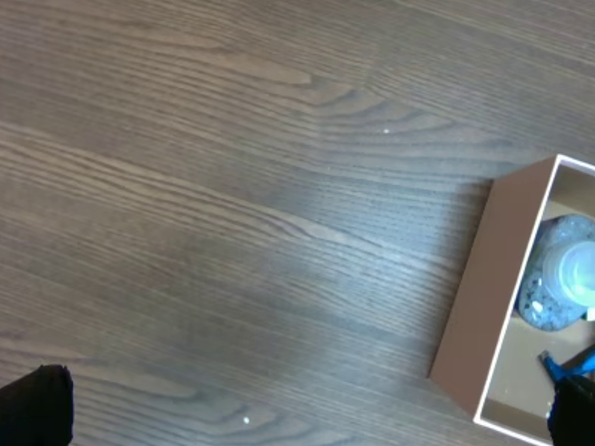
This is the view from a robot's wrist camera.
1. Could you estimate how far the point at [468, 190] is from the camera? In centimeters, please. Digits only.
41.8
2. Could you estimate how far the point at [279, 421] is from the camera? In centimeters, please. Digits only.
40.0
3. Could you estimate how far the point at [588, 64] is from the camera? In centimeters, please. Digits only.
42.9
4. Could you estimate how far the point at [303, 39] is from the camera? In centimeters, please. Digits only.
42.6
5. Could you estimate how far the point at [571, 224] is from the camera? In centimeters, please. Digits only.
31.0
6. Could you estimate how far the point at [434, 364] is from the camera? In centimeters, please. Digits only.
40.1
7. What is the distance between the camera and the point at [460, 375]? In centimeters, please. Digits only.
34.5
